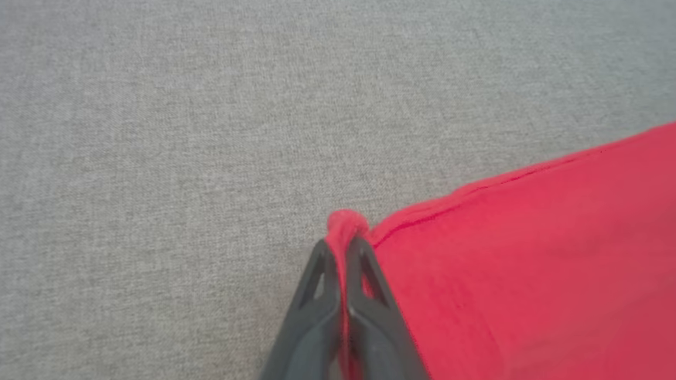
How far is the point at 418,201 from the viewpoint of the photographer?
152 mm

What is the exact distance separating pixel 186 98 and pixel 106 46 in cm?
5.1

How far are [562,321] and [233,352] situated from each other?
0.119 metres

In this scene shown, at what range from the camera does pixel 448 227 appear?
146mm

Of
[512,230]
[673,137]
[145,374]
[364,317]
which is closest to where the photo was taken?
[364,317]

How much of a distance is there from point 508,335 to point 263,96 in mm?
139

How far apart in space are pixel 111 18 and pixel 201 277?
5.66 inches

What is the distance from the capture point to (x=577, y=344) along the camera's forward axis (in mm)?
130

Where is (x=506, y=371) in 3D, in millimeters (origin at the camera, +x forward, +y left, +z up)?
(123, -58, -63)

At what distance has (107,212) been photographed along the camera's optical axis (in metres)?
0.140

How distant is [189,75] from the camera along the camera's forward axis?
0.575ft

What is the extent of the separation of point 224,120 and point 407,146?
7.8 centimetres

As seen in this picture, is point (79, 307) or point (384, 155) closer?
point (79, 307)

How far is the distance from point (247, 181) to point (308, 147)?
29 mm

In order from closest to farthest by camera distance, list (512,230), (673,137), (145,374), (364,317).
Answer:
1. (364,317)
2. (145,374)
3. (512,230)
4. (673,137)

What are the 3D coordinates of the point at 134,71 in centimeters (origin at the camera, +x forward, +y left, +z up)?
(17.4, 9.0, 5.3)

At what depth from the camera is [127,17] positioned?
0.193 m

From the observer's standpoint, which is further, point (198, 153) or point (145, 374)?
point (198, 153)

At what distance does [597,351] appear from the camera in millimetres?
130

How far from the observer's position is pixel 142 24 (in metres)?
0.190

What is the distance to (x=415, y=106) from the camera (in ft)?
0.578

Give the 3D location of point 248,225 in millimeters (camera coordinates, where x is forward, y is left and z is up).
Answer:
(141, 33, -13)

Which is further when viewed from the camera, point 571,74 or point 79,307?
point 571,74
